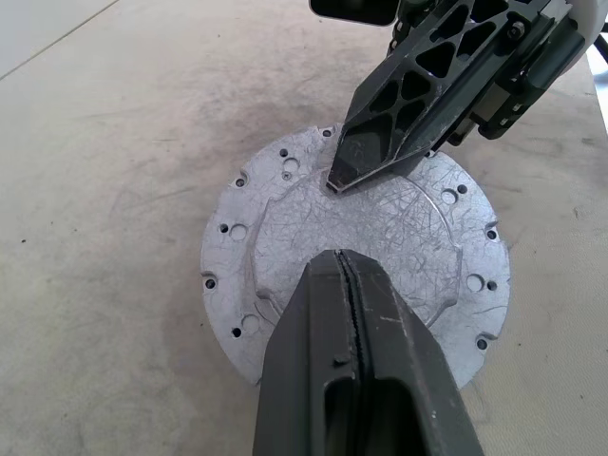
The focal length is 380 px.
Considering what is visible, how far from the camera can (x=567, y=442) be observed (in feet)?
0.346

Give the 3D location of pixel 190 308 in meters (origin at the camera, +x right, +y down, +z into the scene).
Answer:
(-0.040, 0.027, 0.130)

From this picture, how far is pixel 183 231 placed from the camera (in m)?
0.153

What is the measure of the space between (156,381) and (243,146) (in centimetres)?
11.2

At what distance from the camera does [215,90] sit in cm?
21.1

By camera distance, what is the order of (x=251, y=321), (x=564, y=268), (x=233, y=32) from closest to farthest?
(x=251, y=321) → (x=564, y=268) → (x=233, y=32)

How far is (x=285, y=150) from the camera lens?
126 millimetres

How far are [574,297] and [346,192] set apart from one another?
91mm

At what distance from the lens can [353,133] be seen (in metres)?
0.107

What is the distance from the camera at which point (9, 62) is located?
8.75 inches

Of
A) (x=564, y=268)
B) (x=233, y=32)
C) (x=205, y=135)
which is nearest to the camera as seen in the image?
(x=564, y=268)

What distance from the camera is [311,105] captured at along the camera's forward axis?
20.1 centimetres

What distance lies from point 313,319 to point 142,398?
0.258 ft

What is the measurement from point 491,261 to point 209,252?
82 millimetres

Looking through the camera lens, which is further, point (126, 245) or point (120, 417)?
point (126, 245)

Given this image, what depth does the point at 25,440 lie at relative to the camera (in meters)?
0.109

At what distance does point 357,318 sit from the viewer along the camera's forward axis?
0.066 metres

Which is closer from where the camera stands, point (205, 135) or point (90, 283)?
point (90, 283)

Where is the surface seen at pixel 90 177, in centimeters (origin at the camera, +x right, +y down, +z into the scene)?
(-9.8, -2.5, 17.1)

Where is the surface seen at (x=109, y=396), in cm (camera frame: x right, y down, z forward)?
(-6.0, 5.1, 11.5)

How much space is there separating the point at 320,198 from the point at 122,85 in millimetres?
167

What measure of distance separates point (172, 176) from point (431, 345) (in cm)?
14.4

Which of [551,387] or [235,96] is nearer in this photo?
[551,387]
